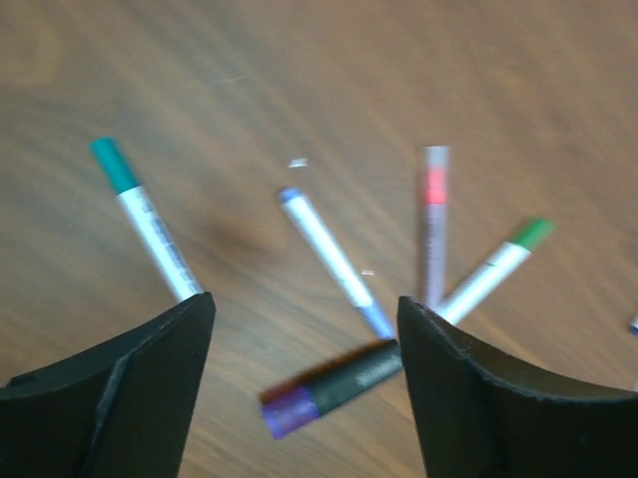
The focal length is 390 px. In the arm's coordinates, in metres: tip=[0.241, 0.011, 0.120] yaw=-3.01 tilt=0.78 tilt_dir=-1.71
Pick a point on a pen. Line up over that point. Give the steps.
Pen: pixel (134, 199)
Going straight down, the gripper lands at: (267, 264)
Offset right in the picture ≈ -0.076 m
Offset up in the picture ≈ 0.040 m
Picture right, in the arm's axes = (cos(yaw), sin(yaw)) = (cos(-3.01), sin(-3.01)) = (-0.991, -0.131)
Picture up, in the arm's axes = (-sin(yaw), cos(yaw)) = (0.131, -0.991)
Move = offset right × picture right + offset up × picture up = -0.076 × (-0.991, -0.131) + 0.040 × (0.131, -0.991) = (0.081, -0.030) m
Goal = tip + move = (0.241, 0.011) + (0.081, -0.030) = (0.322, -0.019) m
Distance to move = √(0.081² + (-0.030)²) = 0.086 m
Lined up to begin with (within 0.02 m)? 0.086 ≥ 0.02, so no
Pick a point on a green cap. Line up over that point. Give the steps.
Green cap: pixel (112, 159)
Going straight down, the gripper lands at: (267, 264)
Offset right in the picture ≈ -0.087 m
Offset up in the picture ≈ 0.063 m
Picture right, in the arm's axes = (cos(yaw), sin(yaw)) = (cos(-3.01), sin(-3.01)) = (-0.991, -0.131)
Picture up, in the arm's axes = (-sin(yaw), cos(yaw)) = (0.131, -0.991)
Move = offset right × picture right + offset up × picture up = -0.087 × (-0.991, -0.131) + 0.063 × (0.131, -0.991) = (0.094, -0.051) m
Goal = tip + move = (0.241, 0.011) + (0.094, -0.051) = (0.335, -0.040) m
Distance to move = √(0.094² + (-0.051)²) = 0.107 m
Lined up to begin with (within 0.02 m)? 0.107 ≥ 0.02, so no
